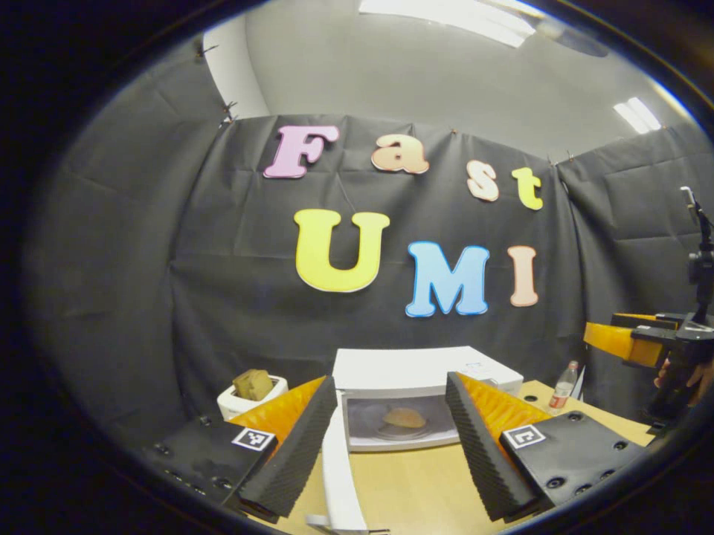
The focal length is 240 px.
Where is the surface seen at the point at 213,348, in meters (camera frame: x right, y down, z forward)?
(-0.549, 0.331, 0.726)

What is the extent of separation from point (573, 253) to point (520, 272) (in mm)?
417

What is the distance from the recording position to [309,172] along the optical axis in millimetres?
873

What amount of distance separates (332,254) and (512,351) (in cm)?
90.7

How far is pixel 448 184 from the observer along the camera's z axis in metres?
0.91

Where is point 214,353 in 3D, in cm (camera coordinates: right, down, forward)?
(-55.1, 35.5, 72.5)

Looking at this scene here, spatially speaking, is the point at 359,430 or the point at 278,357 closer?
the point at 359,430

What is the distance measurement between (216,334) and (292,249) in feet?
1.52

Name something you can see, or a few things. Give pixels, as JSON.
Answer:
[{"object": "bare table", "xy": [413, 483]}, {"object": "open microwave door", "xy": [339, 468]}]

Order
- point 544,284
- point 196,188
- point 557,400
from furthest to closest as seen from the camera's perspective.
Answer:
point 544,284, point 196,188, point 557,400

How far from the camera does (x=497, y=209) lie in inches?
36.27

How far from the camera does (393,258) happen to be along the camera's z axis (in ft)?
2.81

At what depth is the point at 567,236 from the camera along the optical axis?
87.7cm

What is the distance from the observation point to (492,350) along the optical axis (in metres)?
0.84

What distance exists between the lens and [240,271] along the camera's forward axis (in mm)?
775

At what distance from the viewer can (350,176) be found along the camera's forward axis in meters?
0.89

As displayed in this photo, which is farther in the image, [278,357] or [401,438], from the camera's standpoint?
[278,357]

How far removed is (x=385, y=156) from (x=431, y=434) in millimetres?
1160
